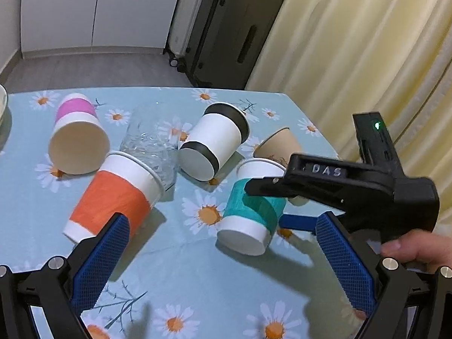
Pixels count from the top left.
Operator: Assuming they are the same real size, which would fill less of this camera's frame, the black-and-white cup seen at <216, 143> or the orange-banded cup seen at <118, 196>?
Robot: the black-and-white cup
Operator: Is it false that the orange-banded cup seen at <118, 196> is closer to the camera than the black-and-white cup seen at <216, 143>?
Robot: no
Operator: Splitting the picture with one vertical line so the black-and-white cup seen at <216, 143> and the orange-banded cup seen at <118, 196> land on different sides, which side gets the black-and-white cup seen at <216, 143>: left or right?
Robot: right
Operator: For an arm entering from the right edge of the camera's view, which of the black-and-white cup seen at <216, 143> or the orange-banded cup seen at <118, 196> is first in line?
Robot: the black-and-white cup
